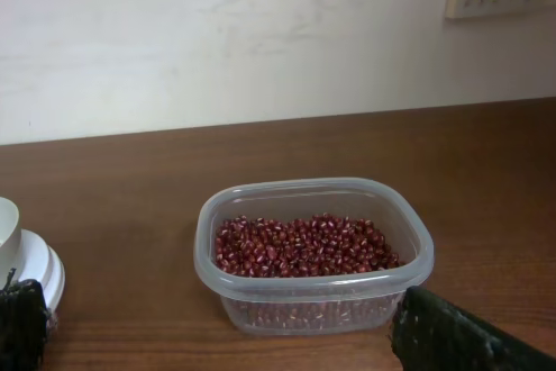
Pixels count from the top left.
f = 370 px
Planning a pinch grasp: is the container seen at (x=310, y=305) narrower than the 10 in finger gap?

Yes

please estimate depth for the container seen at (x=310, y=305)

9.3 in or so.

